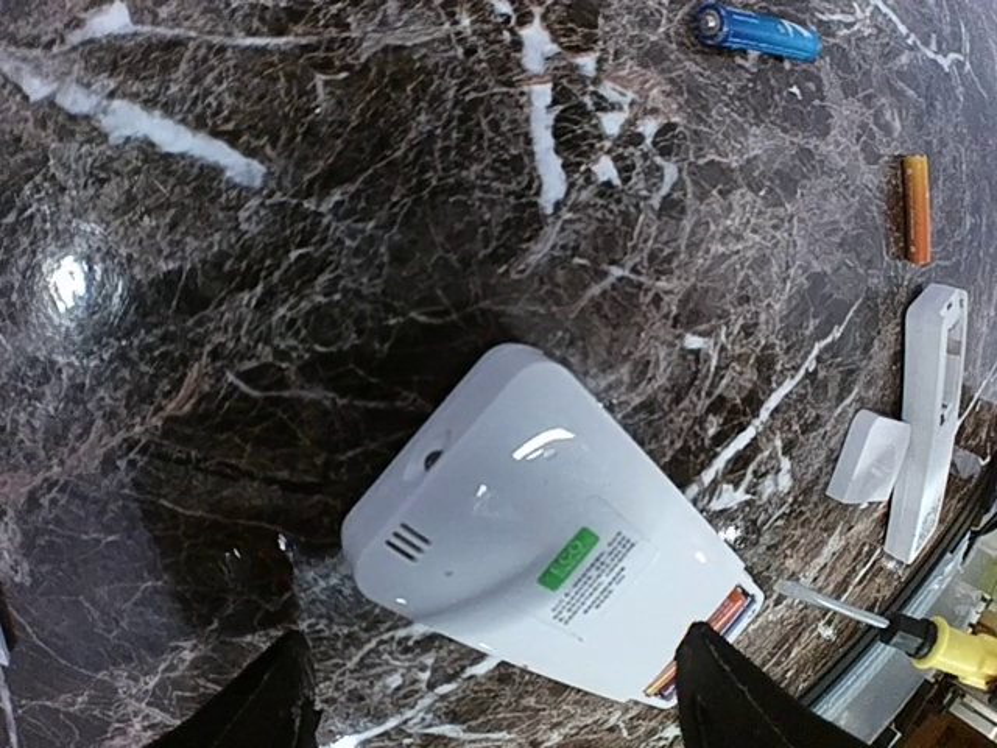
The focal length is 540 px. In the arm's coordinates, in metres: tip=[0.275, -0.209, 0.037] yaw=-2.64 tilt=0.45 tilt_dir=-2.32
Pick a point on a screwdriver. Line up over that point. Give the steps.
Screwdriver: pixel (908, 635)
Where the gripper would land: (481, 633)
Error right in the image ≈ 0.132 m
Error up in the image ≈ -0.042 m
Image right, in the arm's axes = (cos(yaw), sin(yaw)) = (cos(-2.64), sin(-2.64)) = (-0.877, -0.481)
Image up, in the arm's axes = (-sin(yaw), cos(yaw)) = (0.481, -0.877)
Move = error right × image right + error up × image up = 0.132 × (-0.877, -0.481) + (-0.042) × (0.481, -0.877) = (-0.136, -0.027) m
Goal = tip + move = (0.275, -0.209) + (-0.136, -0.027) = (0.139, -0.236) m
Distance to move = √((-0.136)² + (-0.027)²) = 0.139 m
Lined up to begin with (within 0.02 m)? 0.139 ≥ 0.02, so no
